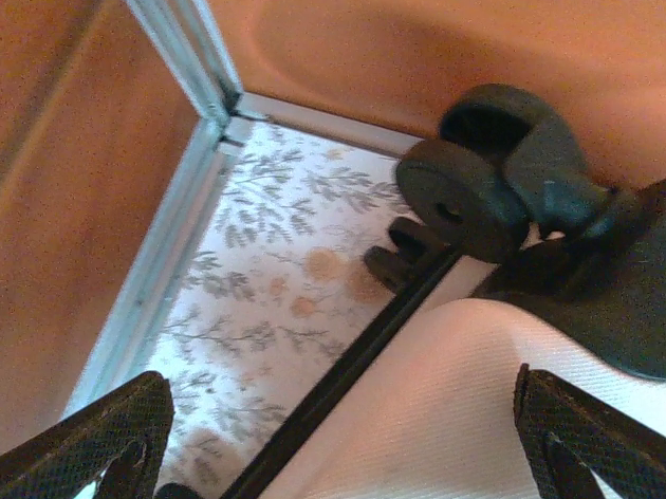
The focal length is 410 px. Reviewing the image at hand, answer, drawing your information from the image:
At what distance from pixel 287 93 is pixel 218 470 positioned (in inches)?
12.76

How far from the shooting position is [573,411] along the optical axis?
71 mm

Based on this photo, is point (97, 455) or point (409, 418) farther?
point (409, 418)

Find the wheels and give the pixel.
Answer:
(461,202)

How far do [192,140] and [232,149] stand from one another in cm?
4.6

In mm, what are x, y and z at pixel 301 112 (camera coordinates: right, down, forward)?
(-29, -128, 386)

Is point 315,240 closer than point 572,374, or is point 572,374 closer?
point 572,374

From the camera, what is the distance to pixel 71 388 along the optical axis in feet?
1.128

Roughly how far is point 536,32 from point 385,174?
5.97 inches

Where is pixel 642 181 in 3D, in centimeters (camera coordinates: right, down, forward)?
(25.2, -5.6, 33.2)

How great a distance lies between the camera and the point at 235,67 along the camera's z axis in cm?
37.0

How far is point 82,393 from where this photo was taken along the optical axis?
1.091 ft

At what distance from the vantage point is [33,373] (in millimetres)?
305

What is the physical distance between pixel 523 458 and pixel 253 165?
31.8cm

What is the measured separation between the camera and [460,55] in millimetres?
278

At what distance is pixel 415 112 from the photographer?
34.7cm

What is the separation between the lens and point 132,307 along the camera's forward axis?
13.60 inches

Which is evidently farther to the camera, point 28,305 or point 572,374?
point 28,305
